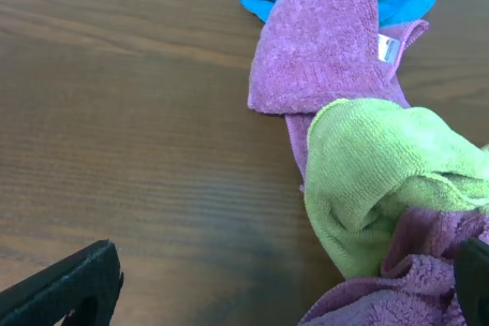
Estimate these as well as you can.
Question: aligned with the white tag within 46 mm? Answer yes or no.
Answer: no

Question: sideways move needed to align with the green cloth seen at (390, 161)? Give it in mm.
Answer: 52 mm to the right

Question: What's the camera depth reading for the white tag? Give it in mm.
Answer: 295 mm

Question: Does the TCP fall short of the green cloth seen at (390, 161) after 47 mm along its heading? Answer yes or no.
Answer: yes

